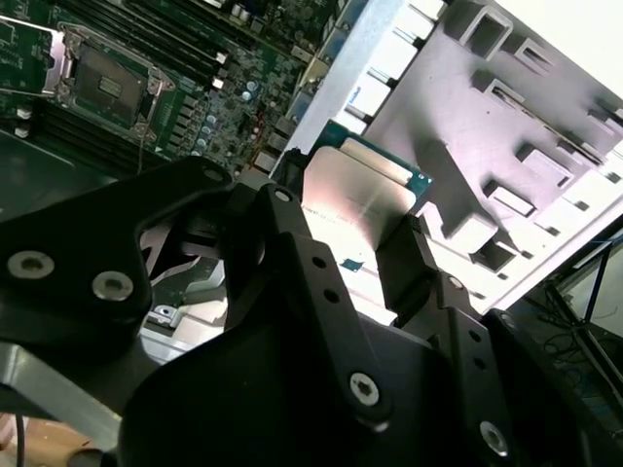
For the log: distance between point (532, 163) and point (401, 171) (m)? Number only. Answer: 0.287
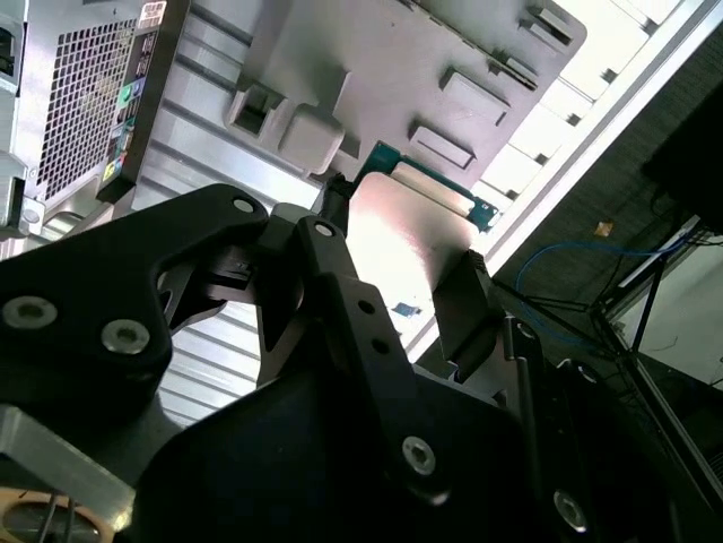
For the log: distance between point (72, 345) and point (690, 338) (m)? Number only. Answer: 1.749
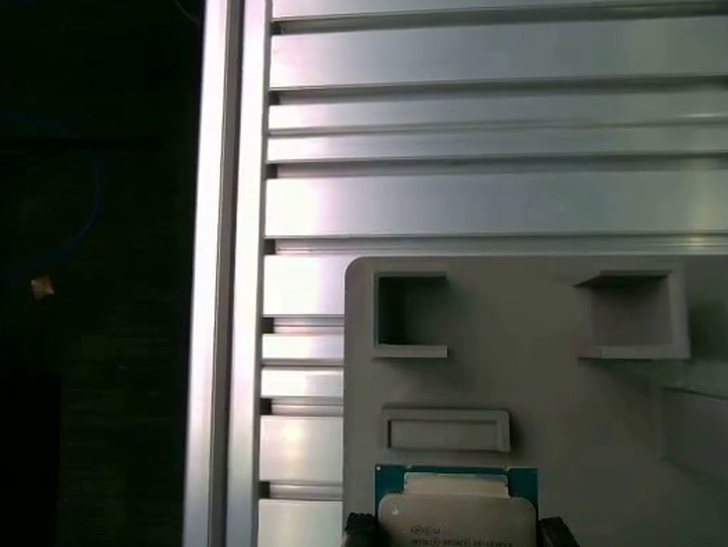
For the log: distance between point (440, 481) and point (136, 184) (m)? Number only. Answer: 1.247
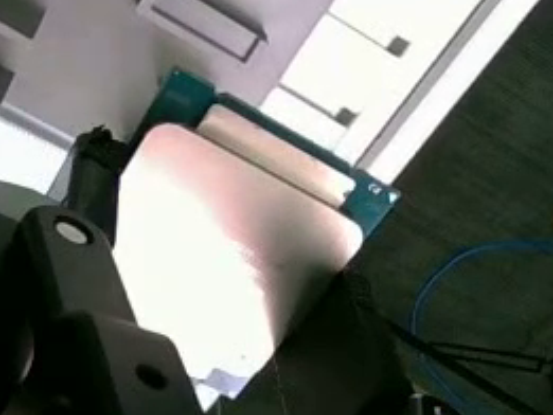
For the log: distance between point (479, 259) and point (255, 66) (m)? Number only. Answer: 1.128
